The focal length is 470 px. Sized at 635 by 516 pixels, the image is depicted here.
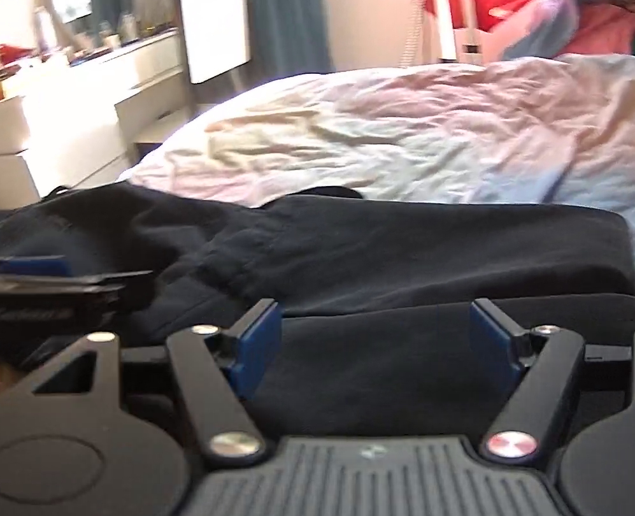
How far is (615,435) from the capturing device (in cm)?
5.4

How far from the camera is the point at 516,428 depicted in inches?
2.43

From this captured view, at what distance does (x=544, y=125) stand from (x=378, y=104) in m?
0.246

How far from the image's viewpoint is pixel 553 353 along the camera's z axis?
0.081 meters

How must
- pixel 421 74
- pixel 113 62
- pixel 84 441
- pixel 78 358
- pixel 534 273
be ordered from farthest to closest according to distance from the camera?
pixel 113 62 → pixel 421 74 → pixel 534 273 → pixel 78 358 → pixel 84 441

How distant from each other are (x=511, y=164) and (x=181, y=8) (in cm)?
123.4

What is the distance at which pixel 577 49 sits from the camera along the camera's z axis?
44.49 inches

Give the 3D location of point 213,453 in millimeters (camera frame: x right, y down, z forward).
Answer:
(-15, 27, 60)

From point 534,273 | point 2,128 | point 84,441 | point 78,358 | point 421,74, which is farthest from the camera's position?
point 2,128

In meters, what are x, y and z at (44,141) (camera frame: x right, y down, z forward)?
(-0.815, -0.310, 1.209)

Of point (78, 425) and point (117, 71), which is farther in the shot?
point (117, 71)

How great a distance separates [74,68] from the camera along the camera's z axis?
4.084 feet

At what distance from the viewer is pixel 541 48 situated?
120.1 centimetres

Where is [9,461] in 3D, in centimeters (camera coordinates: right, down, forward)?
(-4.4, 3.0, 5.2)

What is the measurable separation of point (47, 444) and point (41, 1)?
75.04 inches

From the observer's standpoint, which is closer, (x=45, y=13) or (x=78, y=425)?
(x=78, y=425)

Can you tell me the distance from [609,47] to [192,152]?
46.11 inches

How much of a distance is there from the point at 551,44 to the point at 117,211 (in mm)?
1299

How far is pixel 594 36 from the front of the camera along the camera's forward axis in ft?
3.650

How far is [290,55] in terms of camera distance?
1.900 metres

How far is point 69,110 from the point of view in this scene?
4.140 feet

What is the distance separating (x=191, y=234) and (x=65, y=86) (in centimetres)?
117.7

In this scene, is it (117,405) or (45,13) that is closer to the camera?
(117,405)
